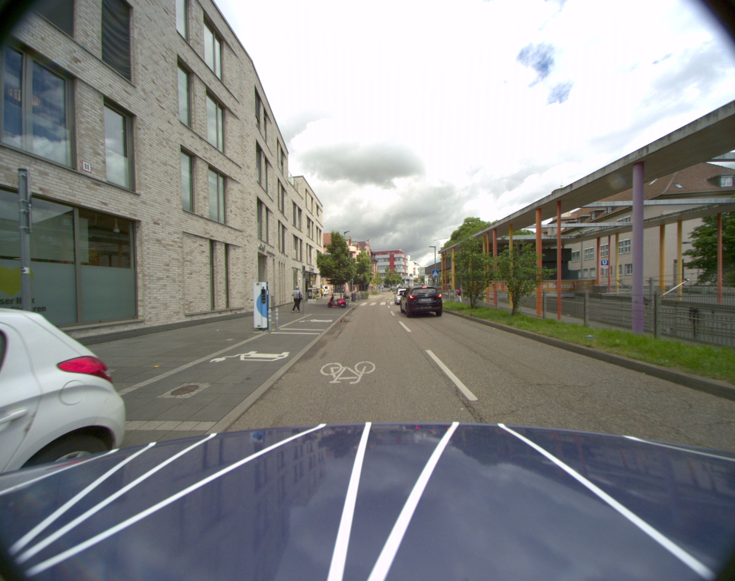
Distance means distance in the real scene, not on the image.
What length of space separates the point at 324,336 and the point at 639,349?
818cm

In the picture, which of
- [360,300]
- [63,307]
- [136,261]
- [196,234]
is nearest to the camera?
[63,307]

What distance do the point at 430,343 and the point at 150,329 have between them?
931 centimetres

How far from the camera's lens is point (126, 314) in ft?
26.7

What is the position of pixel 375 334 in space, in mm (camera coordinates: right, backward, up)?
(256, -10029, -1596)

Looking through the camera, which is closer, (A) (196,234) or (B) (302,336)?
(B) (302,336)

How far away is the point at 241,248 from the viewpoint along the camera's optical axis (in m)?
13.6

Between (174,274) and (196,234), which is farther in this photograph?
(196,234)

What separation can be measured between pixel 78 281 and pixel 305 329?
678 centimetres

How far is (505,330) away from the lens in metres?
8.77

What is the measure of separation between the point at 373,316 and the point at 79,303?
12.8 meters

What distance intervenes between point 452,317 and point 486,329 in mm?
4197

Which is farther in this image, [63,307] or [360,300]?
[360,300]

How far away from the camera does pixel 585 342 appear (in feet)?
20.7

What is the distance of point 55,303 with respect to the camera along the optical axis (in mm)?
6466

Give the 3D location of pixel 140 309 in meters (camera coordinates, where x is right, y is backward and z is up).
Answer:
(-7.43, -8.41, -0.53)

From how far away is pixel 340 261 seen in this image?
2147 centimetres

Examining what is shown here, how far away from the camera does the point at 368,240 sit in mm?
69741

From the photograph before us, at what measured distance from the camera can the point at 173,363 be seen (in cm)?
591

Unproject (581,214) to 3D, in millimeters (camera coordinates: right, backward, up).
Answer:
(45307, -55101, 16854)

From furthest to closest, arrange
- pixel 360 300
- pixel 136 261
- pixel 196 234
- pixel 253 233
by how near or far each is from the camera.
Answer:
1. pixel 360 300
2. pixel 253 233
3. pixel 196 234
4. pixel 136 261

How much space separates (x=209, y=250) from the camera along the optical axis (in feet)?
38.9

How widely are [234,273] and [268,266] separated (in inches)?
173
